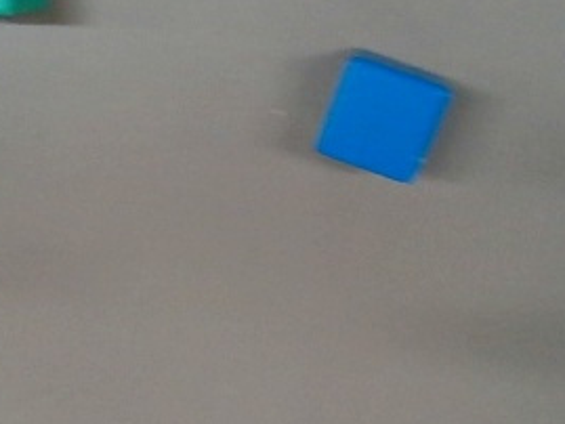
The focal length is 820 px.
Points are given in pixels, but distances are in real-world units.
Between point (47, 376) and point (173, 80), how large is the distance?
8.67 inches

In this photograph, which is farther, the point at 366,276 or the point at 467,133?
the point at 366,276

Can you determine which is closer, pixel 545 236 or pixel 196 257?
pixel 545 236

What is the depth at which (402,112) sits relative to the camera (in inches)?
16.06

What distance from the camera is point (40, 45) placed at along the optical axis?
46.8 cm

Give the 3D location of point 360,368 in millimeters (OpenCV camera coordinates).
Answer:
(46, 95, 496)

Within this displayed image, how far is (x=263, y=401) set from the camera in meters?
0.513

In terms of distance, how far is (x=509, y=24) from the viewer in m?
0.431

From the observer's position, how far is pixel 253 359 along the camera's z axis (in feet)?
1.657

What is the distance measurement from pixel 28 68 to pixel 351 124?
0.197m

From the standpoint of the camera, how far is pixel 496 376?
0.484 meters

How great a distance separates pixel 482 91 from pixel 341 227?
0.103 metres

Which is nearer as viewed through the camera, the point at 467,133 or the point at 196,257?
the point at 467,133

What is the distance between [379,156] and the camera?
414 millimetres

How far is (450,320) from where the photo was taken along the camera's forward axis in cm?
47.9

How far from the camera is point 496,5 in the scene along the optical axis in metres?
0.430

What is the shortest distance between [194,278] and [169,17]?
152 millimetres

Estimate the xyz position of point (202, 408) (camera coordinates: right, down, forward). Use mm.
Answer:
(-52, 129, 521)

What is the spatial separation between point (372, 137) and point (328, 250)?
9.0 centimetres

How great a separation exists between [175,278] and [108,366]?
0.082 meters

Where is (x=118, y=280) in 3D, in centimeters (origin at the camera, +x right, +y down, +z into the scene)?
(-10.3, 4.3, 50.4)
